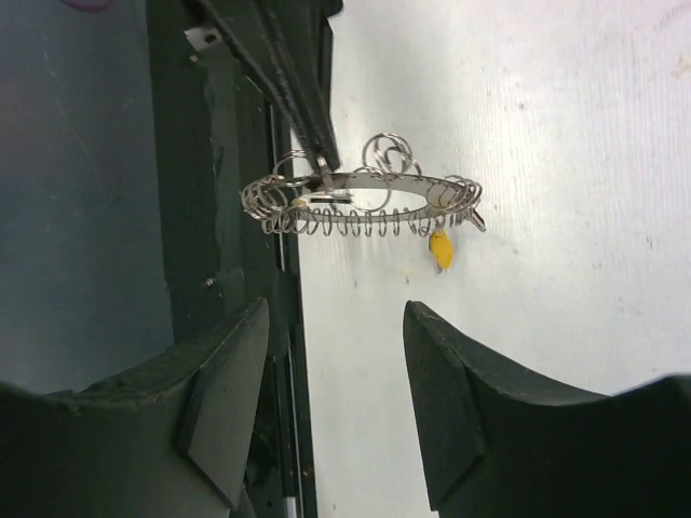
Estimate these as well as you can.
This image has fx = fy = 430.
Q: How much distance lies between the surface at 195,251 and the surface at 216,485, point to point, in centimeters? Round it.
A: Best guess: 40 centimeters.
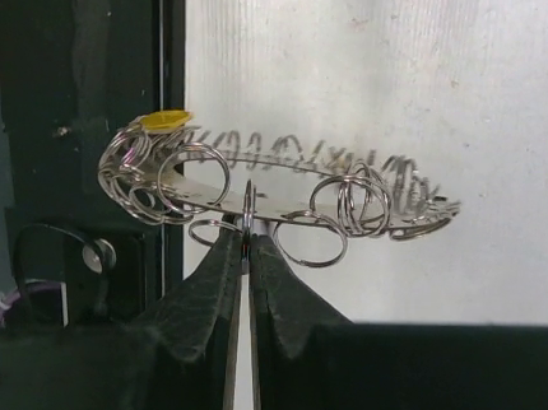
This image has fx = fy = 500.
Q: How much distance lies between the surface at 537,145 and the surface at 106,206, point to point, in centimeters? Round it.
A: Best guess: 33 centimeters.
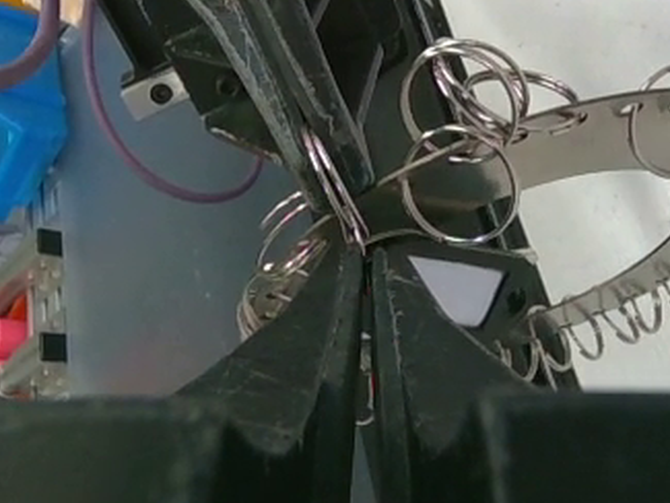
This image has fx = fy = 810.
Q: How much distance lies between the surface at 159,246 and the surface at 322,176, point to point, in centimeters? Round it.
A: Best guess: 63 centimeters.
